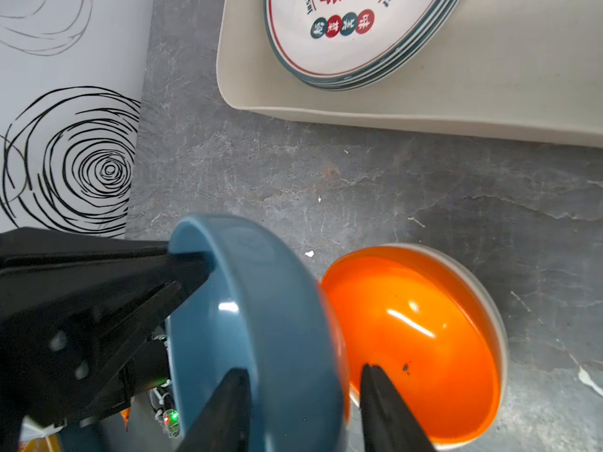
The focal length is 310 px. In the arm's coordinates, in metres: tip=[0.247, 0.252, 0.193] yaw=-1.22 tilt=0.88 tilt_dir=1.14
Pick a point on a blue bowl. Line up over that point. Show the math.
Blue bowl: pixel (255, 322)
Spot straight below the gripper: (299, 380)
Offset right in the picture ≈ -0.004 m
Offset up in the picture ≈ 0.018 m
Picture right, in the arm's axes = (cos(yaw), sin(yaw)) = (cos(-1.22), sin(-1.22)) = (0.344, -0.939)
Picture up, in the arm's axes = (-sin(yaw), cos(yaw)) = (0.939, 0.344)
Move = offset right × picture right + offset up × picture up = -0.004 × (0.344, -0.939) + 0.018 × (0.939, 0.344) = (0.016, 0.010) m
Goal = tip + move = (0.247, 0.252) + (0.016, 0.010) = (0.263, 0.262) m
Distance to move = √(0.016² + 0.010²) = 0.019 m
Lined up to begin with (within 0.02 m)? 0.019 < 0.02, so yes
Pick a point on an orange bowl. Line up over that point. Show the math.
Orange bowl: pixel (417, 314)
Spot straight below the gripper: (299, 380)
Offset right in the picture ≈ -0.012 m (measured in the arm's xy plane; from this camera angle, the point appears right of the landing spot)
Offset up in the picture ≈ -0.005 m (measured in the arm's xy plane; from this camera angle, the point appears above the landing spot)
Picture right, in the arm's axes = (cos(yaw), sin(yaw)) = (cos(-1.22), sin(-1.22)) = (0.344, -0.939)
Picture up, in the arm's axes = (-sin(yaw), cos(yaw)) = (0.939, 0.344)
Move = offset right × picture right + offset up × picture up = -0.012 × (0.344, -0.939) + (-0.005) × (0.939, 0.344) = (-0.009, 0.010) m
Goal = tip + move = (0.247, 0.252) + (-0.009, 0.010) = (0.238, 0.262) m
Distance to move = √((-0.009)² + 0.010²) = 0.013 m
Lined up to begin with (within 0.02 m)? 0.013 < 0.02, so yes
